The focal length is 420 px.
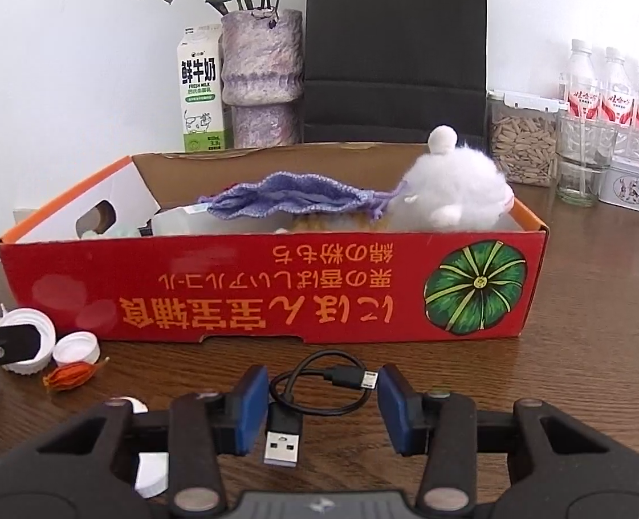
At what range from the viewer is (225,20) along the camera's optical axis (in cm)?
56.0

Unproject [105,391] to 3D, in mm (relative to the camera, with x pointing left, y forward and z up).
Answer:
(117, 202, -71)

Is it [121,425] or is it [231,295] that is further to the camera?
[231,295]

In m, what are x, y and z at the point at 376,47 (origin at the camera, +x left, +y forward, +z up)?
(-0.077, 0.524, 0.290)

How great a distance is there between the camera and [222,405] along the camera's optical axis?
94 millimetres

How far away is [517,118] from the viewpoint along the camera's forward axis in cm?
50.4

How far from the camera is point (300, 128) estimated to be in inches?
26.11

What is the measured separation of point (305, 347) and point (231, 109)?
511 mm

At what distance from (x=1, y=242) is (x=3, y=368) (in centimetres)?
7.9

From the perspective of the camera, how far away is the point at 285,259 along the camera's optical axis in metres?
0.209

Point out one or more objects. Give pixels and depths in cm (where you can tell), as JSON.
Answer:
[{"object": "red cardboard box", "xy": [266, 297], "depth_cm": 22.0}, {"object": "jar", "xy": [522, 148], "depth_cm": 52.0}, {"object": "black USB cable", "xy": [317, 393]}, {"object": "large white lid", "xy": [46, 329]}, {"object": "small white cap", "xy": [76, 349], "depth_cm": 21.8}]

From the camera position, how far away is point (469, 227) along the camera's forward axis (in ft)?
0.651

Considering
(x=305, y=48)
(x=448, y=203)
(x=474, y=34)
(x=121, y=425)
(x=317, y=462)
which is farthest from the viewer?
(x=305, y=48)

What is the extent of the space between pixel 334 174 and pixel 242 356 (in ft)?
0.794

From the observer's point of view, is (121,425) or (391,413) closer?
(121,425)

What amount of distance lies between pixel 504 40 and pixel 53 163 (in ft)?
3.436

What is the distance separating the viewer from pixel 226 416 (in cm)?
9.0

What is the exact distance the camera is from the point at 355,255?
0.208 meters
